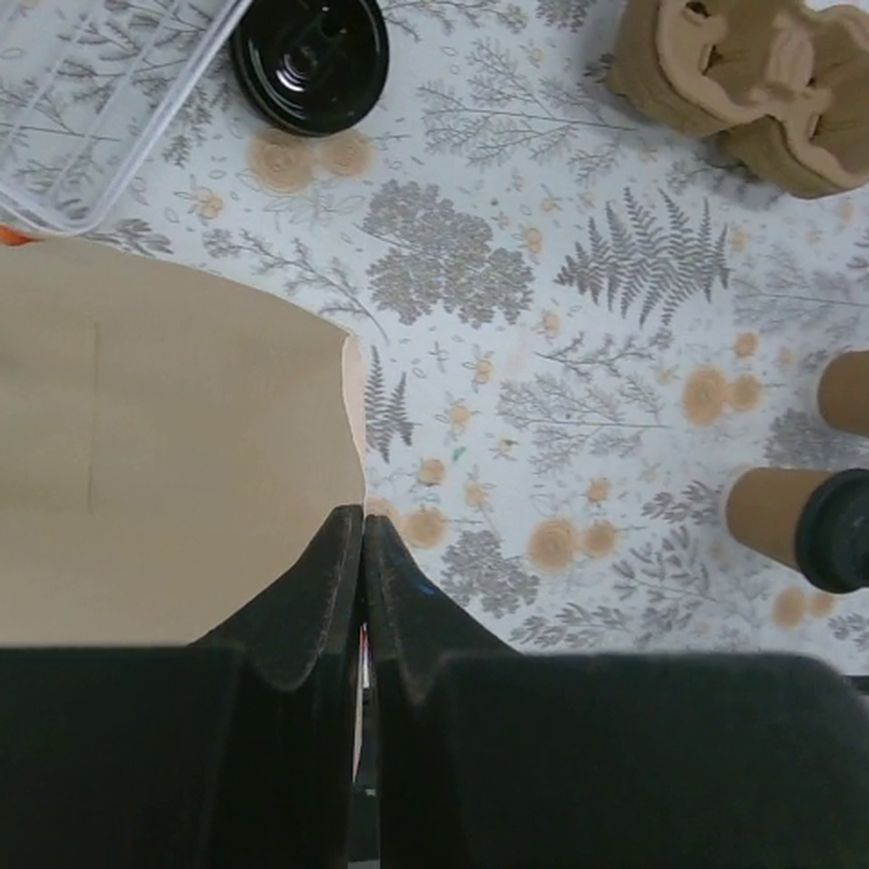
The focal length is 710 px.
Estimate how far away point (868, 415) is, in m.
0.54
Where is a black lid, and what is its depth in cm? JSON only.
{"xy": [312, 58], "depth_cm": 40.3}
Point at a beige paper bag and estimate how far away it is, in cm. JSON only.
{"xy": [75, 442], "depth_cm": 36.4}
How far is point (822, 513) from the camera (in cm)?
48.0
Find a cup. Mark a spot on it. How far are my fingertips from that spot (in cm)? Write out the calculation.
Where the fingertips would meet: at (361, 527), depth ≈ 14.9 cm
Cup: at (830, 525), depth ≈ 47.7 cm
Ahead = object depth - fingertip depth = 47.7 - 14.9 = 32.8 cm
Right of the fingertips ≈ 31.5 cm
Down from the fingertips ≈ 4.0 cm
Total distance = √(ahead² + right² + down²) = √(32.8² + 31.5² + 4.0²) = 45.7 cm
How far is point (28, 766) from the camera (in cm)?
3.0
